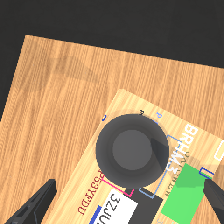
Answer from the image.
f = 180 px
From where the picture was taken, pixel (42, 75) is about 0.416 metres away.
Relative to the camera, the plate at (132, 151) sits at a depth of 0.360 metres.
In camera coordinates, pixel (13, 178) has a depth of 0.398 metres.
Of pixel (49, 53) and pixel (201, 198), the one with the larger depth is pixel (49, 53).
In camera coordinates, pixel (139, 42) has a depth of 1.088 metres.
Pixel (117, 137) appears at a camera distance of 0.368 metres.
